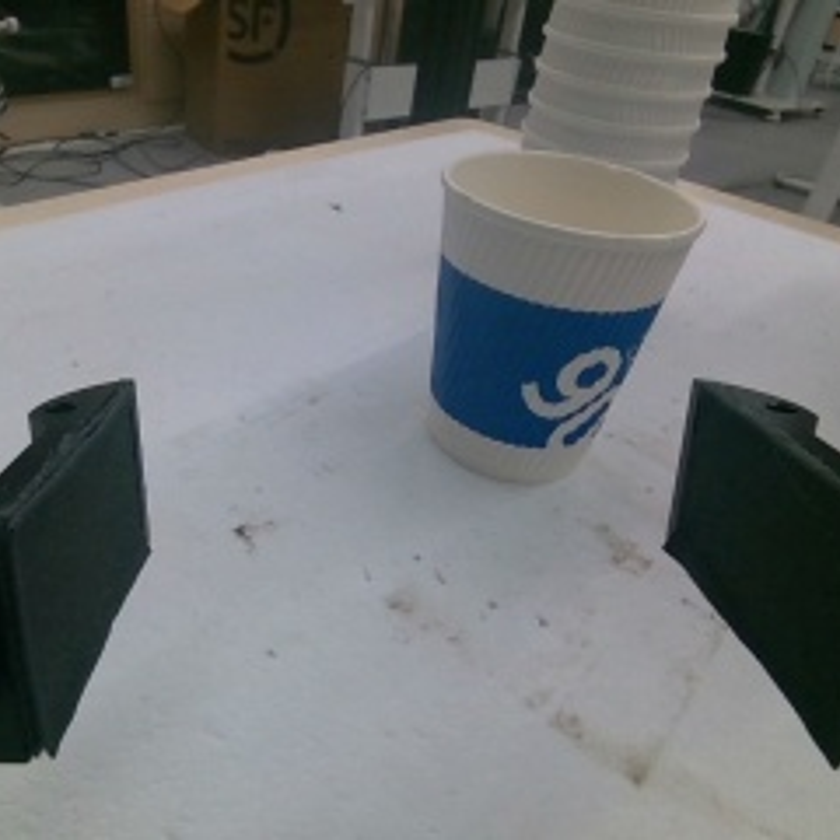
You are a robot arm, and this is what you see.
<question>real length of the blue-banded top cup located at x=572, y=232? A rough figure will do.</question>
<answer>0.11 metres.</answer>
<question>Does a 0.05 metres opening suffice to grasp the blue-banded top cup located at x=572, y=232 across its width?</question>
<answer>Nope.</answer>
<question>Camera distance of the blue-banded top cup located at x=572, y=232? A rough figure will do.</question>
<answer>0.20 metres.</answer>
